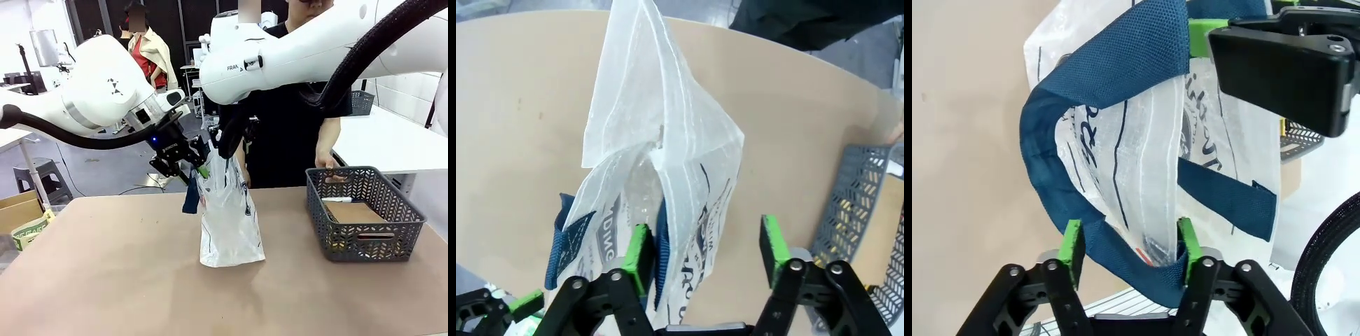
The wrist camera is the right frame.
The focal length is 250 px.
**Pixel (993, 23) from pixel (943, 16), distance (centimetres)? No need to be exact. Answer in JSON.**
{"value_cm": 8}

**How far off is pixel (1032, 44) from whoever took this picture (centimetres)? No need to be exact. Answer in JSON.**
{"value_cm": 29}

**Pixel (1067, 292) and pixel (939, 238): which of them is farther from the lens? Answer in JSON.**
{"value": "pixel (939, 238)"}

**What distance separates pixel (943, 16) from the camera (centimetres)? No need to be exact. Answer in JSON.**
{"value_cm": 23}

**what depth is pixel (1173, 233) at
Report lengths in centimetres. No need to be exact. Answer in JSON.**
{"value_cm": 12}

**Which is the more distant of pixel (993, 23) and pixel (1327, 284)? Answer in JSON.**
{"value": "pixel (1327, 284)"}

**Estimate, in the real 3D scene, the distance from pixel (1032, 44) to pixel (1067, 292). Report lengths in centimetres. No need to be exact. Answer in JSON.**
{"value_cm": 32}

